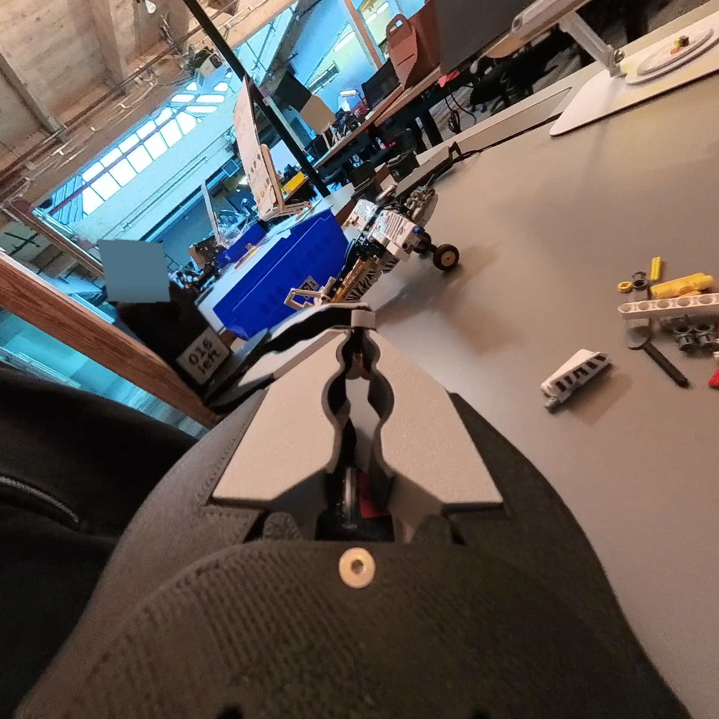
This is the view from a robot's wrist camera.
how far is the point at (x=639, y=292) from the point at (x=386, y=458) in real life
Answer:
23.3 centimeters.
how far is the point at (x=636, y=568) from the point at (x=152, y=394) in real life
Answer:
207.9 centimeters.
how far is the point at (x=427, y=467) from the point at (x=214, y=503) in real life
Answer:
4.7 centimeters.
Tell me the distance from the viewpoint to the point at (x=636, y=568).
Answer:
12.9 centimeters.
Estimate depth: the point at (x=214, y=503).
Answer:
6.3 centimeters.
Quick one: depth of the point at (x=427, y=467)?
Answer:
7.1 centimeters.
what depth is the point at (x=253, y=1) at
Answer:
487.9 centimeters.
